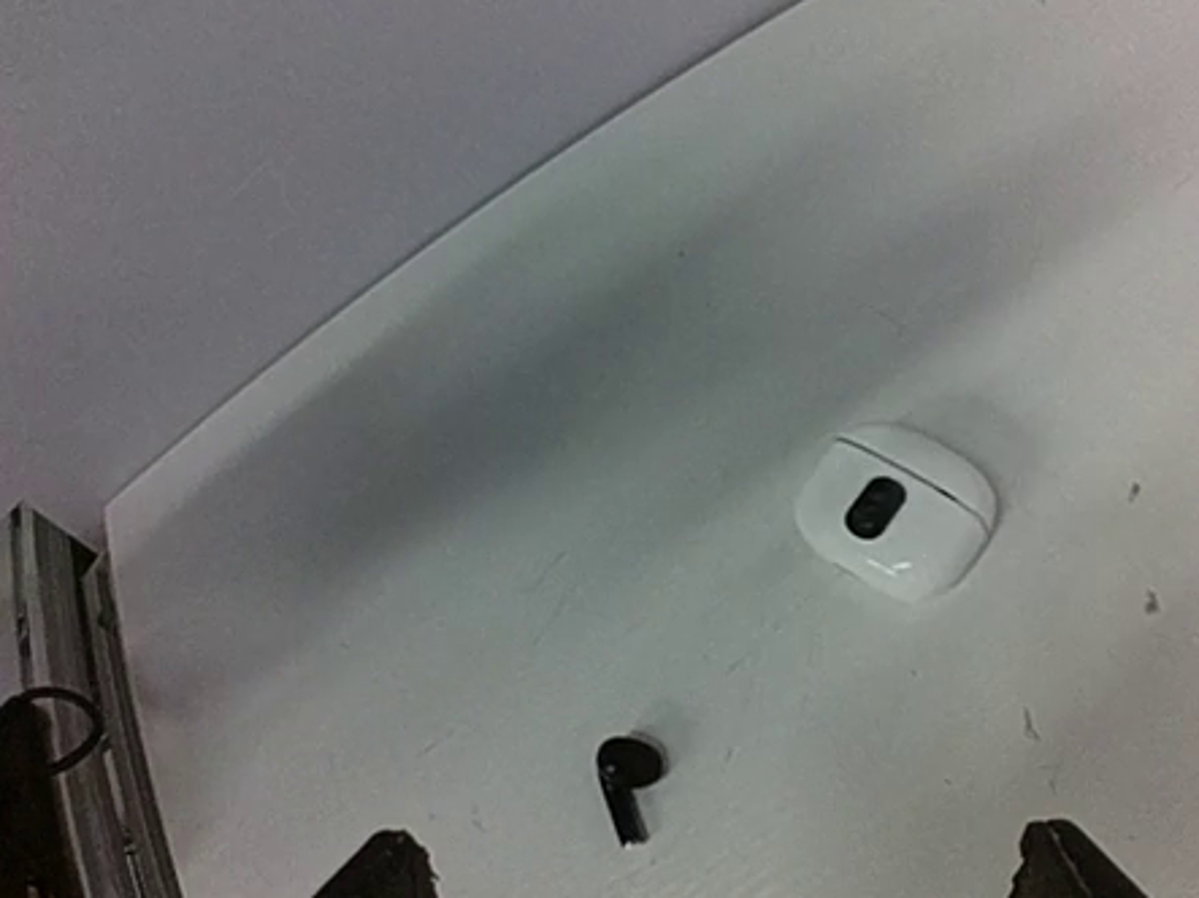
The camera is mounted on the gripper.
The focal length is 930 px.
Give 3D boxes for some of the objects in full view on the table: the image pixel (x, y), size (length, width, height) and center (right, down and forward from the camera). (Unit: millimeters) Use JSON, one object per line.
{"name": "white earbud case", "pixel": [891, 507], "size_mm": [50, 42, 24], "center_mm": [84, 21, 252]}

